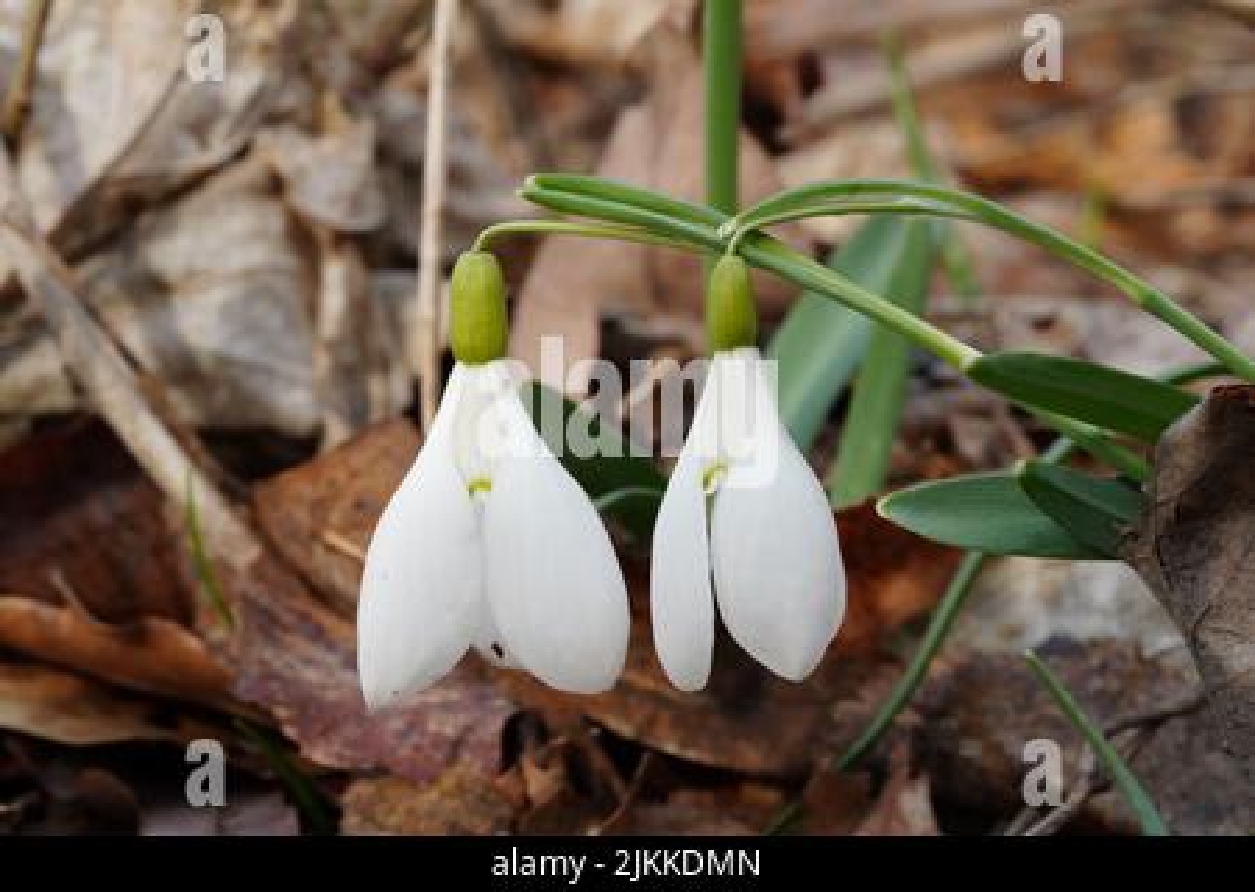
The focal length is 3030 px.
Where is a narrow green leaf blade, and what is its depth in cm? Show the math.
Position in the image: (882, 383)
Opposite edges: (849, 505), (924, 221)
Apparent span = sqrt((924 - 849)^2 + (505 - 221)^2) = 294 px
Real span: about 3.0 cm
Distance = focal length * real span / apparent span = 3030 * 3.0 / 294 = 30.9 cm
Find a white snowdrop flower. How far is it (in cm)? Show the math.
Position in the image: (486, 536)
Opposite edges: (475, 252), (492, 659)
Apparent span = sqrt((492 - 475)^2 + (659 - 252)^2) = 407 px
Real span: about 2.9 cm
Distance = focal length * real span / apparent span = 3030 * 2.9 / 407 = 21.6 cm
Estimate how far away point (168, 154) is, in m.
0.351
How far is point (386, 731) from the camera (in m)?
0.278
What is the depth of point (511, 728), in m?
0.283
